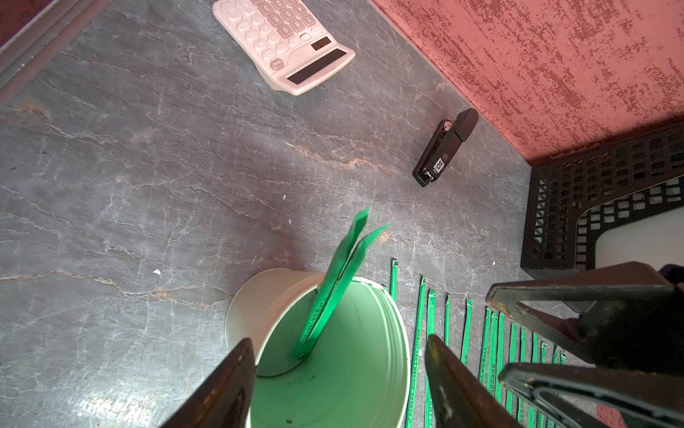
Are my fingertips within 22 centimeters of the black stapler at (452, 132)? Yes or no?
no
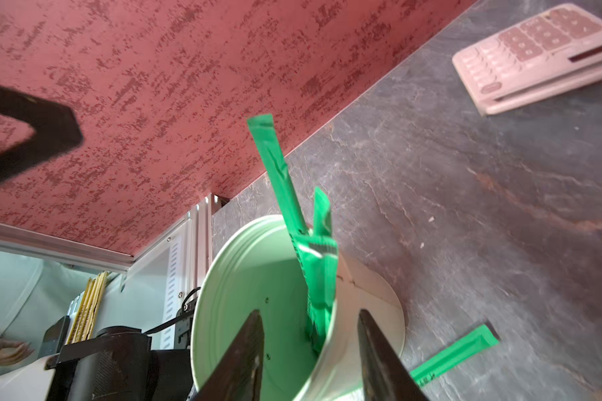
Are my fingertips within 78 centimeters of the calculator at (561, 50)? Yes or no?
yes
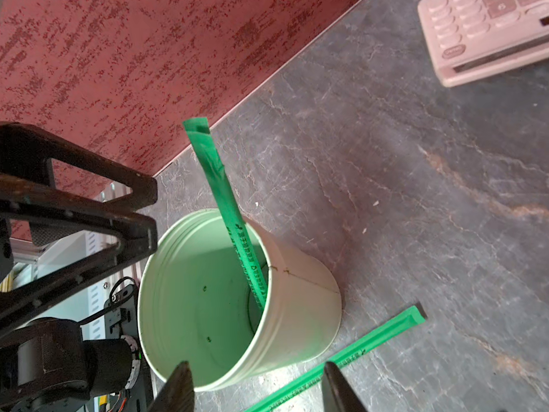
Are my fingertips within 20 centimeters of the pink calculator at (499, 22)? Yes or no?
no
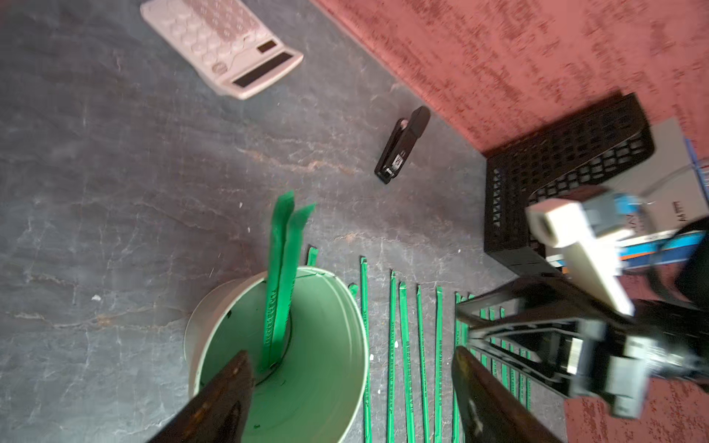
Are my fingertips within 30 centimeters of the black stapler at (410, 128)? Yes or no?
no
